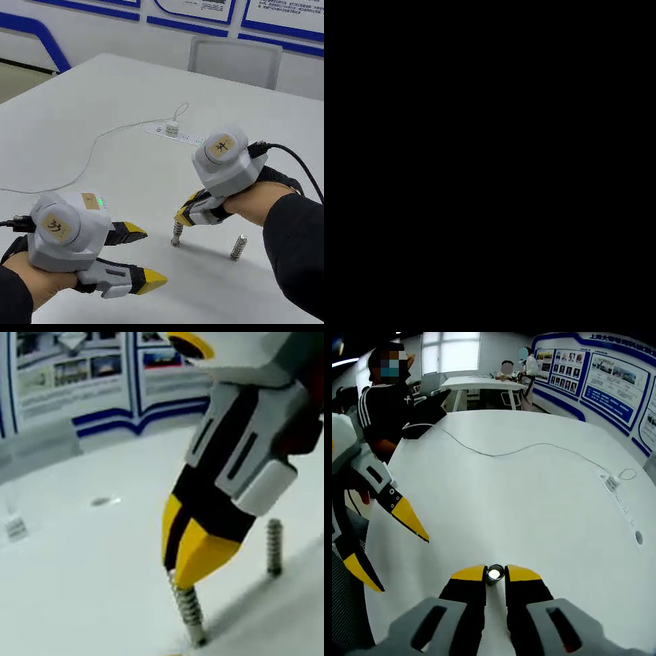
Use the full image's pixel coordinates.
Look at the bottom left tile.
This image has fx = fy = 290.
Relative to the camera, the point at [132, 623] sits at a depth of 0.244 metres.
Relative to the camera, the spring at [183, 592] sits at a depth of 0.186 metres.
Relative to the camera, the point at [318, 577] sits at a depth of 0.242 metres.
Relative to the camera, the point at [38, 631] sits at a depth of 0.253 metres.
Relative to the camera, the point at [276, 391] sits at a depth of 0.130 metres.
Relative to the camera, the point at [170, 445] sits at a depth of 0.936 metres.
